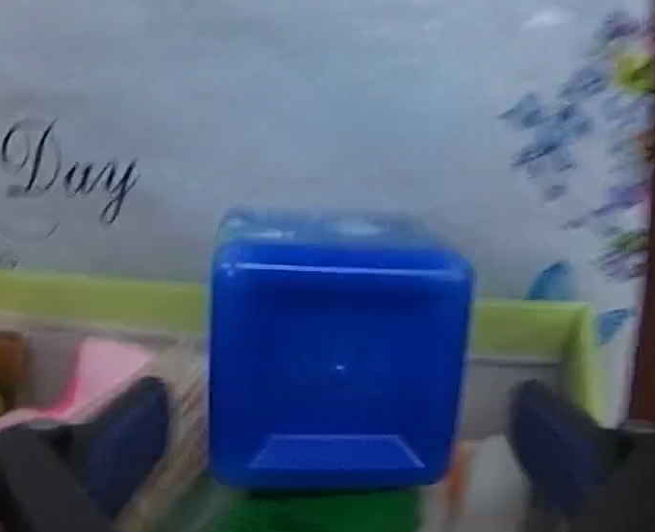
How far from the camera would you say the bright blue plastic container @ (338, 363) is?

130 millimeters

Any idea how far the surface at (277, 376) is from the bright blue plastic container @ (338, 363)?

11 millimeters

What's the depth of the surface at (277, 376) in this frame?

130 millimeters

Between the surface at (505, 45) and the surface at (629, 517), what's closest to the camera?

the surface at (629, 517)

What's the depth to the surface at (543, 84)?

179 millimeters

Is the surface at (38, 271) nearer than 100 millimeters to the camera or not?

nope

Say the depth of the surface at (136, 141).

213 millimeters

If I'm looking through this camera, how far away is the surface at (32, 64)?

210 millimeters

